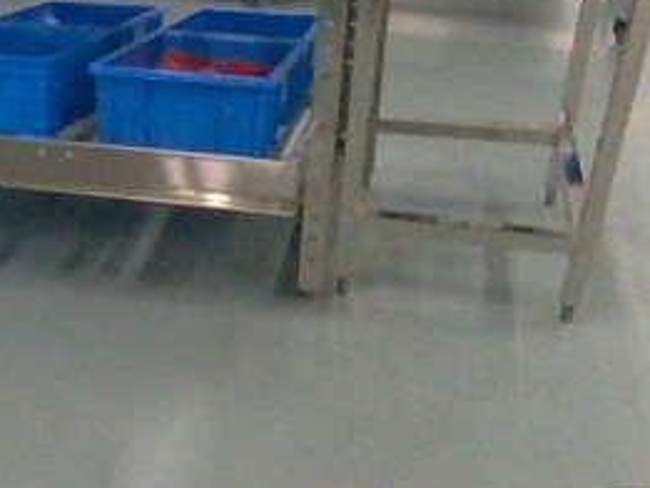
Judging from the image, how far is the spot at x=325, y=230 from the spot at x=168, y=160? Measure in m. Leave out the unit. 0.37
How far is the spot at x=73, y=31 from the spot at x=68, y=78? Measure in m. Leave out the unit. 0.32
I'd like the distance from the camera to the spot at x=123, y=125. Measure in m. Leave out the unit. 1.90
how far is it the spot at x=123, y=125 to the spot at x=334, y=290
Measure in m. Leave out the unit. 0.60
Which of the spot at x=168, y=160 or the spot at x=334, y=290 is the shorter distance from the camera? spot at x=168, y=160
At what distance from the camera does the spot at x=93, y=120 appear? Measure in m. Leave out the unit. 2.04
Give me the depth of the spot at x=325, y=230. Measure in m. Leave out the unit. 2.09
